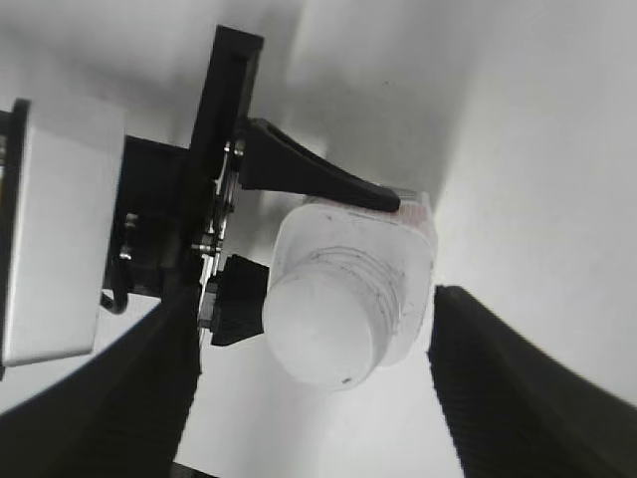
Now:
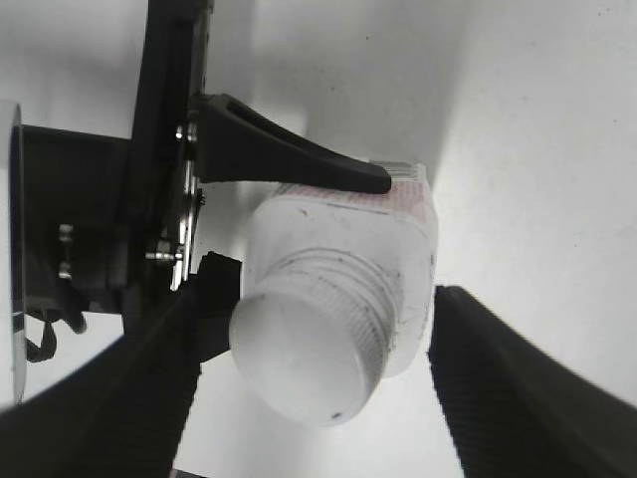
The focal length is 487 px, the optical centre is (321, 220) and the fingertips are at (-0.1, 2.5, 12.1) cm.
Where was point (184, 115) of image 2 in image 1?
[231, 133]
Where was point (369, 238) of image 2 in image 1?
[381, 243]
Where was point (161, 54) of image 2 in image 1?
[220, 81]
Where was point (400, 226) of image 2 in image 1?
[407, 235]
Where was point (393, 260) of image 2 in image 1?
[399, 262]
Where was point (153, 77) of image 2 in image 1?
[212, 99]
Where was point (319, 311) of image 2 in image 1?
[342, 291]
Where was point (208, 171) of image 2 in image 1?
[249, 180]
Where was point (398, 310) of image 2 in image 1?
[401, 303]
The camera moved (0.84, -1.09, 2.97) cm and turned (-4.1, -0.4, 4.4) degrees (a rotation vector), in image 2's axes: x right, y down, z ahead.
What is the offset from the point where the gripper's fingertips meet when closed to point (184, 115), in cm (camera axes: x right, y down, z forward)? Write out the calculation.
Match in image 1: (231, 133)
Lens distortion: small
Without the rotation = (231, 133) rotated by (4.1, 0.4, -4.4) degrees = (225, 104)
Disparity in x = 225 - 184 = 41 px
Pixels from centre = 225 - 321 = -96 px
Depth = (focal length * move right - pixels from centre * move ahead) / disparity = (487 * 0.84 - (-96) * 2.97) / 41 = (409.08 - (-285.12)) / 41 = 694.2 / 41 = 16.9 cm
Right of the camera = (x - centre x) * depth / focal length = (184 - 321) * 16.9 / 487 = -4.8 cm
Down from the camera = (y - centre y) * depth / focal length = (115 - 220) * 16.9 / 487 = -3.6 cm
Offset = (right, down, depth) - fingertips = (-4.8, -3.6, 16.9) - (-0.1, 2.5, 12.1) = (-4.7, -6.1, 4.8) cm
Would the fingertips close on that exact spot? no
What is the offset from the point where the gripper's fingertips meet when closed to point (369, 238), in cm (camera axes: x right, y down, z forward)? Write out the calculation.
Match in image 1: (381, 243)
Lens distortion: small
Without the rotation = (381, 243) rotated by (4.1, 0.4, -4.4) degrees = (385, 203)
Disparity in y = 203 - 238 = -35 px
Pixels from centre = 203 - 220 = -17 px
Depth = (focal length * move down - pixels from centre * move ahead) / disparity = (487 * (-1.09) - (-17) * 2.97) / (-35) = (-530.83 - (-50.49)) / (-35) = -480.34 / (-35) = 13.7 cm
Right of the camera = (x - centre x) * depth / focal length = (369 - 321) * 13.7 / 487 = 1.4 cm
Down from the camera = (y - centre y) * depth / focal length = (238 - 220) * 13.7 / 487 = 0.5 cm
Offset = (right, down, depth) - fingertips = (1.4, 0.5, 13.7) - (-0.1, 2.5, 12.1) = (1.5, -2.0, 1.6) cm
Would the fingertips close on that exact spot? no
